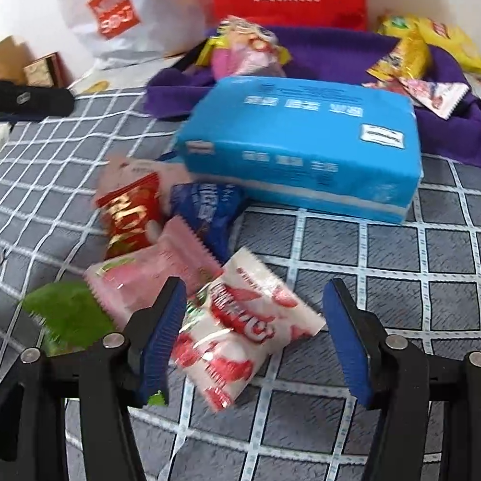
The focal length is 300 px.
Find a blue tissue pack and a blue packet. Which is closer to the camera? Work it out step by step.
Blue tissue pack: pixel (338, 149), depth ≈ 15.9 cm
Blue packet: pixel (207, 207), depth ≈ 19.1 cm
Depths: 15.9 < 19.1
Answer: blue tissue pack
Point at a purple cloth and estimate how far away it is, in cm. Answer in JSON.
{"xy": [338, 55], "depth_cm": 35.0}
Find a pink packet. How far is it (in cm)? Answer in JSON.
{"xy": [127, 283], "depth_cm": 14.0}
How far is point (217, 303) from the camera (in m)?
0.14
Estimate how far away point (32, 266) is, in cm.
19.3
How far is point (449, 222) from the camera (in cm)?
18.0
